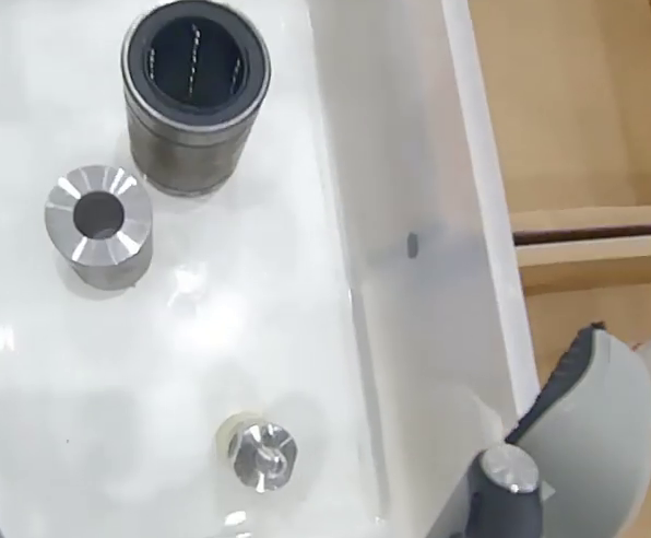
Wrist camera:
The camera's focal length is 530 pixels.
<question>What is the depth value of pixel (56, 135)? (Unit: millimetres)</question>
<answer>226 mm</answer>
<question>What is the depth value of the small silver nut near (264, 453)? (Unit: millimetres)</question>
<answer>183 mm</answer>
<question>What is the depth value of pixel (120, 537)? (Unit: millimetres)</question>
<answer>204 mm</answer>
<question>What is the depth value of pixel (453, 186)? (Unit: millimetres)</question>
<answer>184 mm</answer>
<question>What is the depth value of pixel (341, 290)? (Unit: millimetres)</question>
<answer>253 mm</answer>
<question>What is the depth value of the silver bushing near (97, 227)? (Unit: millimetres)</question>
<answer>183 mm</answer>
